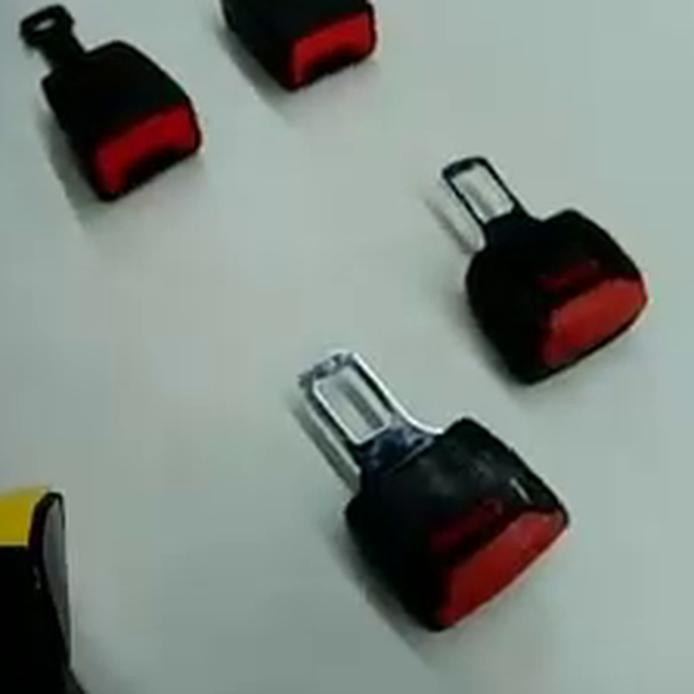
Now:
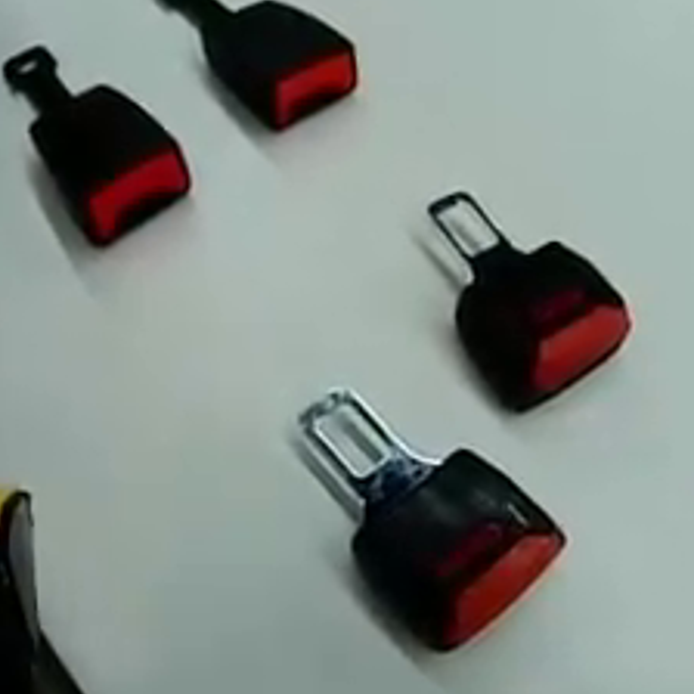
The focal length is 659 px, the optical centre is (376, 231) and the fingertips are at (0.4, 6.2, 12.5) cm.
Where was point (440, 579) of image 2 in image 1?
[435, 554]
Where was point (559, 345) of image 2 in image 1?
[571, 316]
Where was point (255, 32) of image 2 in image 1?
out of view
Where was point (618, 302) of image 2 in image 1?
[634, 274]
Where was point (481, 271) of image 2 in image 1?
[494, 237]
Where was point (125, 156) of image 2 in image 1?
[136, 112]
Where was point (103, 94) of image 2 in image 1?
[118, 50]
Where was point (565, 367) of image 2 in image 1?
[577, 339]
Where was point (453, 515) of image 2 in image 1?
[453, 488]
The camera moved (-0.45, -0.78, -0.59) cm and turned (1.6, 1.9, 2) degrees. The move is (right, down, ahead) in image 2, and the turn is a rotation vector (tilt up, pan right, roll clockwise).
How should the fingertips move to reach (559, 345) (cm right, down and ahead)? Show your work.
Match in image 1: (571, 316)
Lens distortion: too large to triangulate
Estimated depth ≈ 22.3 cm
Right of the camera ≈ 6.4 cm
Down from the camera ≈ 4.0 cm
From the fingertips = (right, down, depth) - fingertips = (6.4, 4.0, 22.3) - (0.4, 6.2, 12.5) = (6.0, -2.2, 9.8) cm
Would the fingertips close on that exact spot? no
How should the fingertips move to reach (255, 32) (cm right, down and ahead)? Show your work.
Match in image 1: out of view, so can't triangulate
Estimated depth ≈ 31.8 cm
Right of the camera ≈ -6.1 cm
Down from the camera ≈ -10.0 cm
From the fingertips = (right, down, depth) - fingertips = (-6.1, -10.0, 31.8) - (0.4, 6.2, 12.5) = (-6.5, -16.2, 19.3) cm
Would the fingertips close on that exact spot? no
